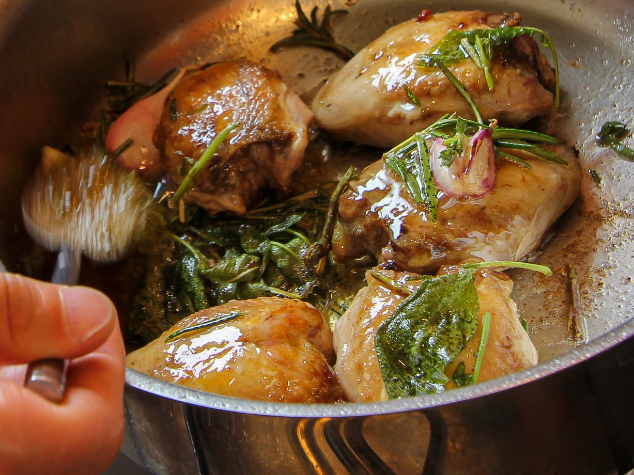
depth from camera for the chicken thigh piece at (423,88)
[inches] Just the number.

26.3

